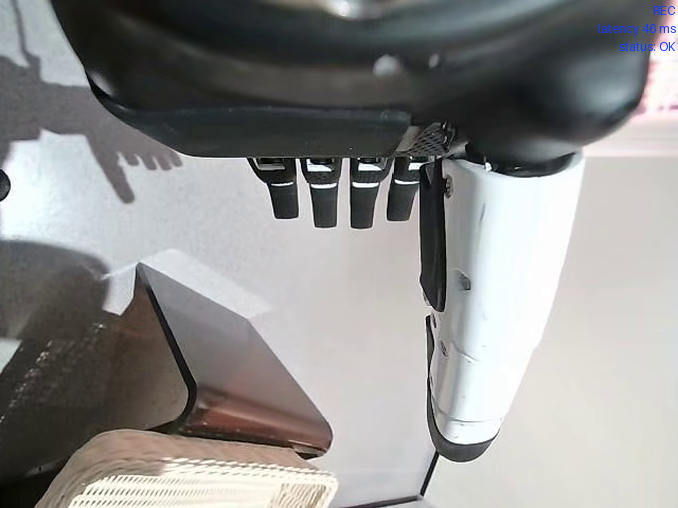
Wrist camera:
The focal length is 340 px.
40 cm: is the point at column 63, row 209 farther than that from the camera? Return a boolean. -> true
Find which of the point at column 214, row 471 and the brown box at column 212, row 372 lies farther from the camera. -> the brown box at column 212, row 372
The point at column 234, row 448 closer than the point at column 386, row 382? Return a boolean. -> true
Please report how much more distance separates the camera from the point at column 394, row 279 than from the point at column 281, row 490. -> approximately 69.9 cm
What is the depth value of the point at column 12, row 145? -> approximately 47.6 cm
